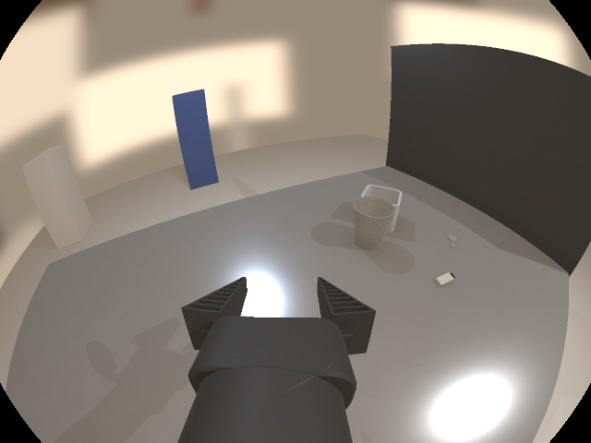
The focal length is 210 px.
Operator: Which lies nearer to the arm's fingertips, the plug or the cup?
Robot: The cup
Operator: Identify whether point (391, 267) is left or right of the gripper in the image.
Robot: Right
Operator: How far must you still advance to be level with point (416, 264)? Use inches. Round it.
Robot: Approximately 8 inches
Operator: In which lateral direction, left or right, does point (369, 362) sit relative to the gripper?
Robot: Right
Operator: If I wanted my jaws lined up with point (416, 264), how far would I slide sideways? Use inches. Round it.
Robot: Right: 11 inches
